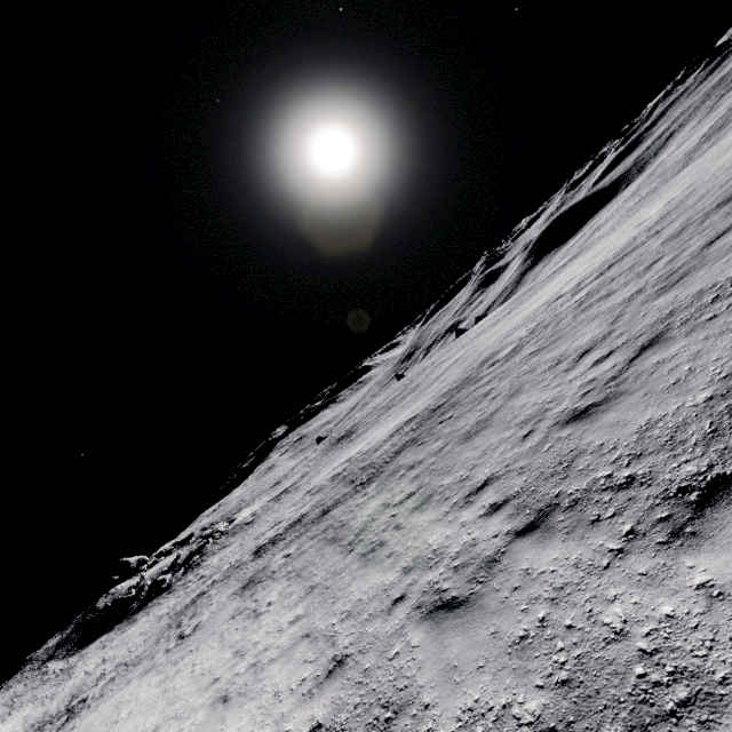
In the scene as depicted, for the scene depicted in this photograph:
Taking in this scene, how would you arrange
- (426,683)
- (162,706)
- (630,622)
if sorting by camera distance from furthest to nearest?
(162,706) → (426,683) → (630,622)

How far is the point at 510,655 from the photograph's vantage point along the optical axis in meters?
3.77

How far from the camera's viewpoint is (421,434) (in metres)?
15.4

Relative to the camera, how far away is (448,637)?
182 inches

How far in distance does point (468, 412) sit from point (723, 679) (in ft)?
34.0

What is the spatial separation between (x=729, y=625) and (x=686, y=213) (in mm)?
13678

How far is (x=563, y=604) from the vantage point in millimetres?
3805

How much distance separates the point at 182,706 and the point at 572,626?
9.65 meters

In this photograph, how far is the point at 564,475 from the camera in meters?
5.60

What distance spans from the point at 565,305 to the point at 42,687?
146 ft

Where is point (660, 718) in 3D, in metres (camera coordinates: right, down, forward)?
(2.03, 2.43, 2.52)

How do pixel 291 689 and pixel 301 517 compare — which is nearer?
pixel 291 689

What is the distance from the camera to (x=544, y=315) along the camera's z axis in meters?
16.1

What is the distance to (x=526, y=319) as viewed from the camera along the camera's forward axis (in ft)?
61.0

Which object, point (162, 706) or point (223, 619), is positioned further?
point (223, 619)

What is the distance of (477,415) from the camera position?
11547 millimetres

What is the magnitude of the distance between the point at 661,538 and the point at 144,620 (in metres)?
37.0

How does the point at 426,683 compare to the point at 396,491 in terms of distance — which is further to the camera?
the point at 396,491

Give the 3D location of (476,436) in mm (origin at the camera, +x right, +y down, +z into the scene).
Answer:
(3039, 1937, 10078)

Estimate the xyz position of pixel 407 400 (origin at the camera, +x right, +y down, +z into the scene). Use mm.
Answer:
(3219, 2690, 28219)

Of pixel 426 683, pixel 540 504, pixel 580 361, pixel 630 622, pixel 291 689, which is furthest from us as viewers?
pixel 580 361

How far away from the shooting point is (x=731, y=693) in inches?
93.2

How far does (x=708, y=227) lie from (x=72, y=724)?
99.4 feet
